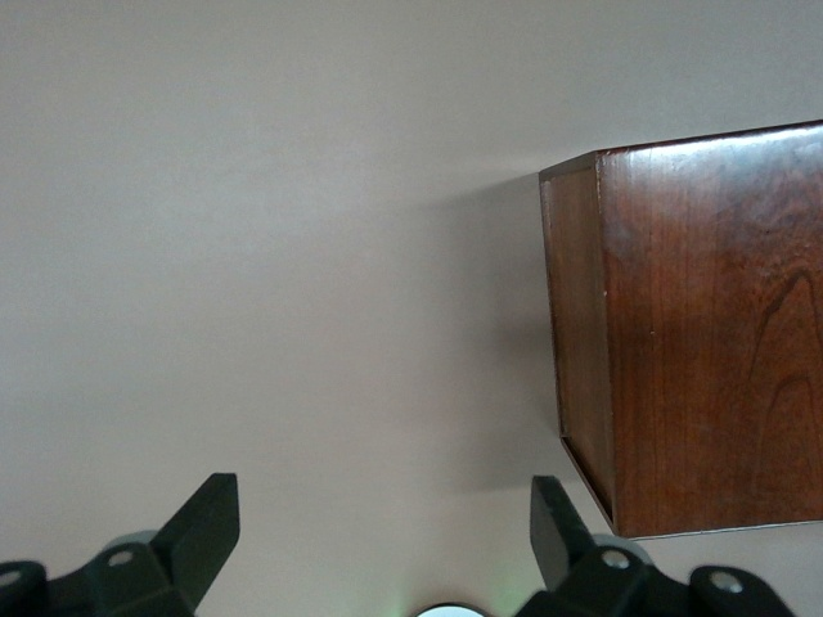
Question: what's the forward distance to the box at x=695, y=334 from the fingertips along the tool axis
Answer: 24.8 centimeters

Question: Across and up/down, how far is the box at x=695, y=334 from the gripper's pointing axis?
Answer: right 24.1 centimeters / up 2.3 centimeters

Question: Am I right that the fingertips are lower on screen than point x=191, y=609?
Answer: no

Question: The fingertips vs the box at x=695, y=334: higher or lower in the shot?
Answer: lower

